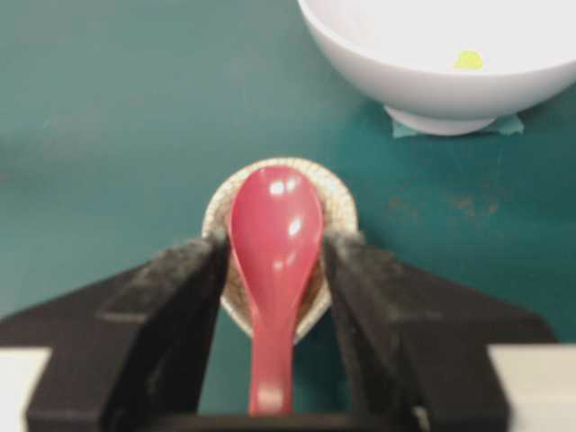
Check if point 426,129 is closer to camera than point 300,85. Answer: Yes.
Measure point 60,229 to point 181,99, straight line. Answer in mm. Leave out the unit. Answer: 110
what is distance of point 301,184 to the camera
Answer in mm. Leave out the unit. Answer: 243
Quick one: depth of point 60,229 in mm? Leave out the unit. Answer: 284
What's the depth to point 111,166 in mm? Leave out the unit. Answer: 311
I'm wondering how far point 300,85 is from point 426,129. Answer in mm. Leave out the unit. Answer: 86
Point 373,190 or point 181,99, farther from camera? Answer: point 181,99
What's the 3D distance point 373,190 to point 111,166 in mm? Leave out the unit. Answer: 139
